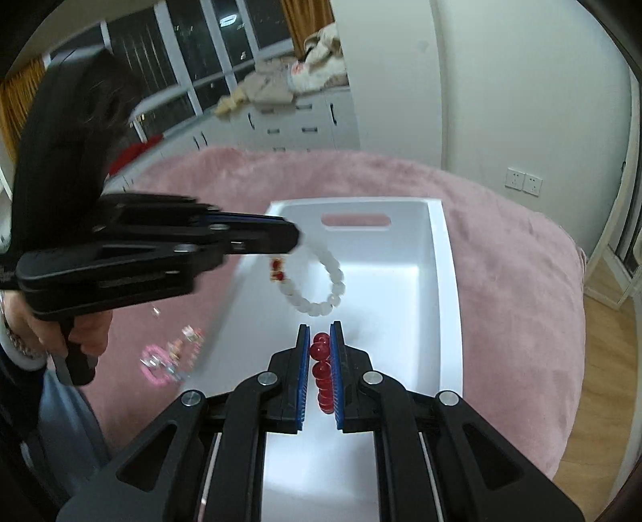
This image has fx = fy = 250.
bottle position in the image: Not in this picture
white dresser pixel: x=297, y=121
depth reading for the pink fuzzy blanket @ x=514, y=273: 22.7 cm
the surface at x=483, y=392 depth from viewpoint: 16.2 cm
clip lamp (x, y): Not visible
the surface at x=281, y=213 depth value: 26.3 cm
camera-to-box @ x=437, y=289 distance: 15.9 cm
